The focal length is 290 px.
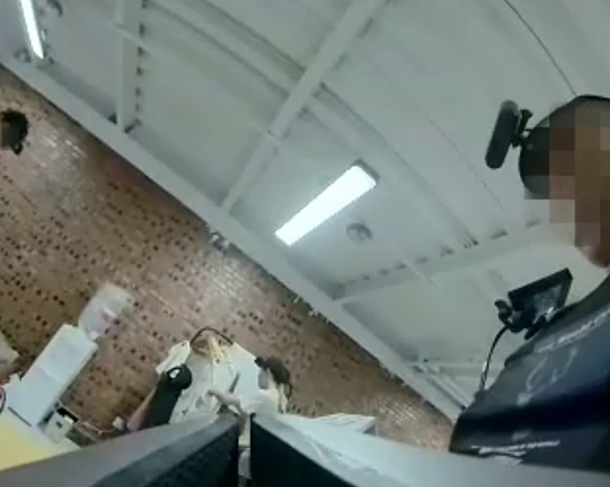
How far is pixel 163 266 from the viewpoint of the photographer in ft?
8.804

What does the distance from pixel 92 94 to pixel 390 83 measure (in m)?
3.295

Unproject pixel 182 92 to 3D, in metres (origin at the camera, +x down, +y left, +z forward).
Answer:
(-1.413, 1.064, 2.422)

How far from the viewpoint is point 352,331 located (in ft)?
11.697

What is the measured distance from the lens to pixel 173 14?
1.814m

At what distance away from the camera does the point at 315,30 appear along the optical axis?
63.95 inches

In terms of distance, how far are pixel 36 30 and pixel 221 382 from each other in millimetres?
3661

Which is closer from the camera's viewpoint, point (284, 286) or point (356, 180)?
point (356, 180)

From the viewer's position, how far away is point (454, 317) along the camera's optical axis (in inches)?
119.51

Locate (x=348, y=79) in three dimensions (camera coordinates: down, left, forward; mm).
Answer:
(-1039, -304, 1800)

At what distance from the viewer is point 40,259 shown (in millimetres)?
2079

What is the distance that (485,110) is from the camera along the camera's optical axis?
1580mm

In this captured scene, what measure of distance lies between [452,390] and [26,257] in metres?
5.368

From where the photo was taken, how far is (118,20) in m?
1.767

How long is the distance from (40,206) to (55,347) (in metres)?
1.469

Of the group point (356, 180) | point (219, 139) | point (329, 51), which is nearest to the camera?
point (329, 51)

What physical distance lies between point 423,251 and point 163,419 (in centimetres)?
255.4

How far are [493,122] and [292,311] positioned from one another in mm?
2533

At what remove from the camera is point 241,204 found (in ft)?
10.721

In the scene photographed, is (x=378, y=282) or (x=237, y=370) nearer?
(x=237, y=370)

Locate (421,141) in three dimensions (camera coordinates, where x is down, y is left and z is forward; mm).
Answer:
(-668, -775, 1921)

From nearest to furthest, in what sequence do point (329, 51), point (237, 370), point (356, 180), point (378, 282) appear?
point (329, 51) → point (356, 180) → point (237, 370) → point (378, 282)

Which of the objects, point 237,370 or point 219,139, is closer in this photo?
point 237,370
